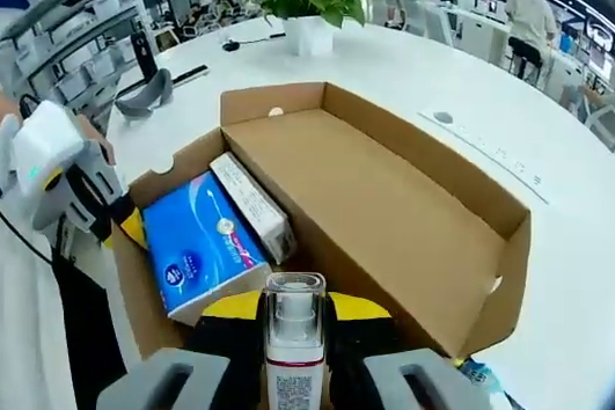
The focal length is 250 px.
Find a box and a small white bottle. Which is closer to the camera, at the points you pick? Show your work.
Box: pixel (265, 218), depth ≈ 20.0 cm
Small white bottle: pixel (294, 330), depth ≈ 8.7 cm
Depths: 8.7 < 20.0
Closer to the camera: small white bottle
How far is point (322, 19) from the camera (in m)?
0.547
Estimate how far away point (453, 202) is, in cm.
20.2
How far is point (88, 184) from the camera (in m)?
0.178
